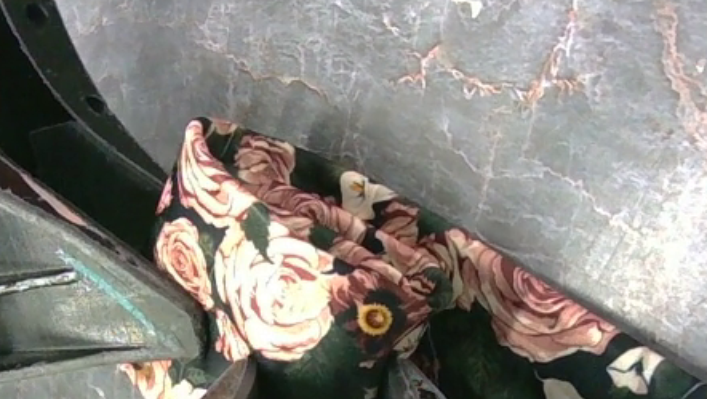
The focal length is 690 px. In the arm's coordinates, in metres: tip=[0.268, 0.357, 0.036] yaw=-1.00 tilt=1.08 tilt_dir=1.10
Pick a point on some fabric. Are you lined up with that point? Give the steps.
Fabric: at (341, 284)
Spot straight below the gripper: (323, 373)
Offset right in the picture: about 0.016 m
Offset up in the picture: about 0.019 m
Picture right, in the arm's axes = (cos(yaw), sin(yaw)) = (cos(-1.00), sin(-1.00)) = (0.540, -0.841)
Picture up, in the arm's axes = (-sin(yaw), cos(yaw)) = (0.841, 0.540)
Move = offset right * picture right + offset up * picture up = 0.016 * (0.540, -0.841) + 0.019 * (0.841, 0.540) = (0.025, -0.003) m
New position = tip + move = (0.268, 0.357) + (0.025, -0.003) = (0.293, 0.354) m
Length of the move = sqrt(0.025^2 + (-0.003)^2) = 0.025 m
Lined up (within 0.02 m)? 0.025 >= 0.02, so no
